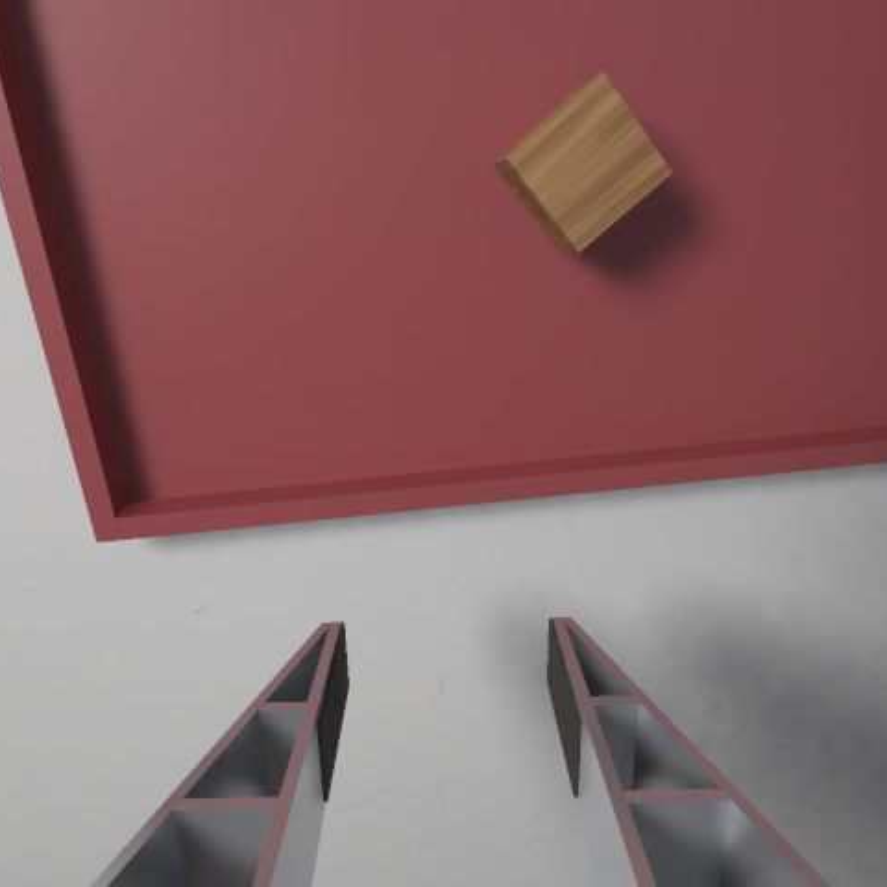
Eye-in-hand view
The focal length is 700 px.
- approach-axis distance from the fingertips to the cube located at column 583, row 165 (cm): 3.0
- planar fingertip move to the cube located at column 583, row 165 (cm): 2.6 to the right, 8.6 up
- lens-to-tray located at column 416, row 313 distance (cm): 16.2
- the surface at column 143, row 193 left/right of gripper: left
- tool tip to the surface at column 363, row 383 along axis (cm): 5.1
